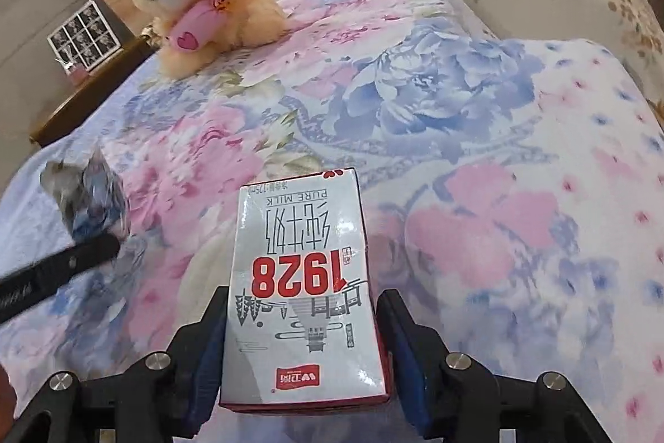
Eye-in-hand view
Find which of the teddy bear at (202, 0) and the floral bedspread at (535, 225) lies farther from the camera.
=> the teddy bear
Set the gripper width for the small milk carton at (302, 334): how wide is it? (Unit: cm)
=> 4.5 cm
